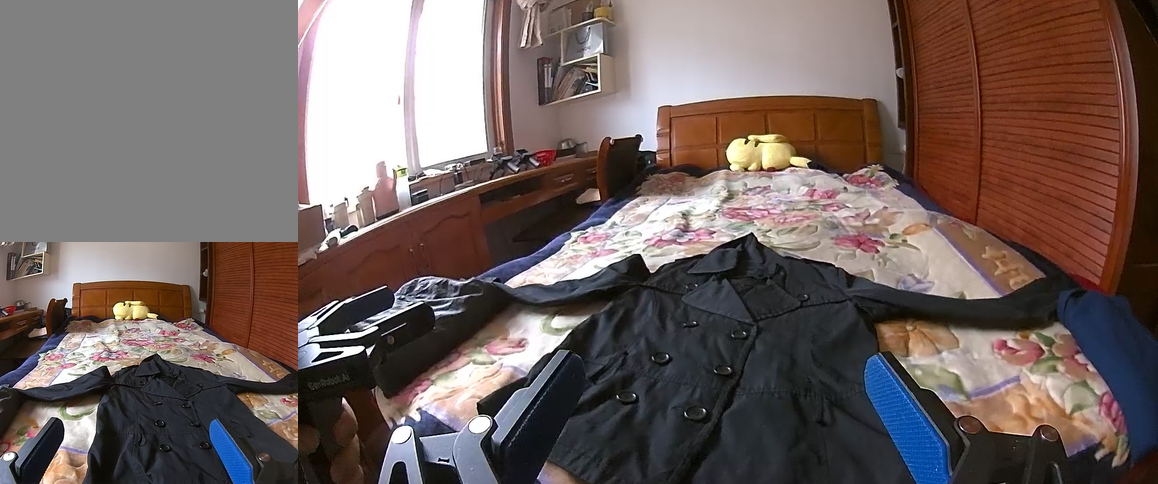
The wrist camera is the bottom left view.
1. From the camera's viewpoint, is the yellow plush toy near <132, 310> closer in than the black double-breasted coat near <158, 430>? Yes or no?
no
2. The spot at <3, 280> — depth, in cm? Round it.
134 cm
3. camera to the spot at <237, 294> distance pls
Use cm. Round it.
130 cm
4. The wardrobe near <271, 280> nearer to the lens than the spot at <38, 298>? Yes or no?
yes
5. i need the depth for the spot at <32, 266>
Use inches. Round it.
58 in
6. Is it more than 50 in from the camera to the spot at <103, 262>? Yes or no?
yes
